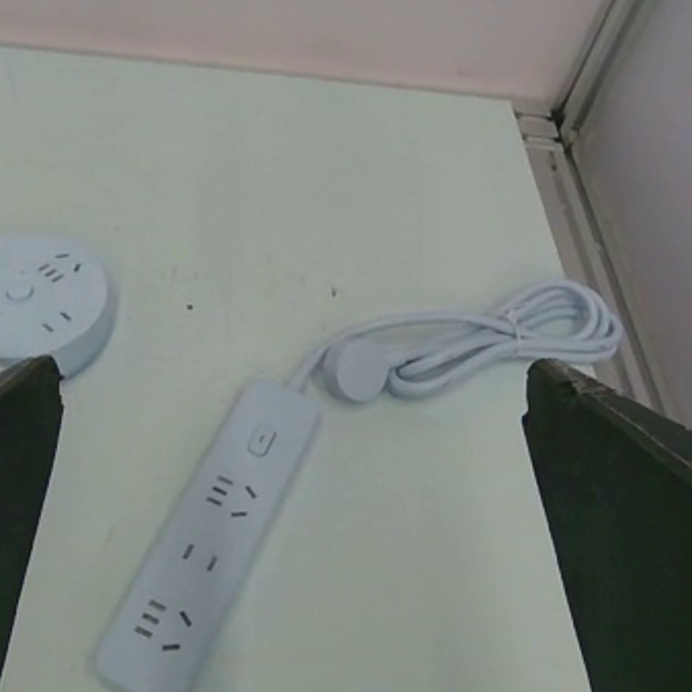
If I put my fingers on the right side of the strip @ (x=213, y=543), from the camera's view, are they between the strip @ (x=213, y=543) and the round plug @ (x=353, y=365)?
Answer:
Yes.
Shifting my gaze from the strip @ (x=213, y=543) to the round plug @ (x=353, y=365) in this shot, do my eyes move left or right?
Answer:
Right.
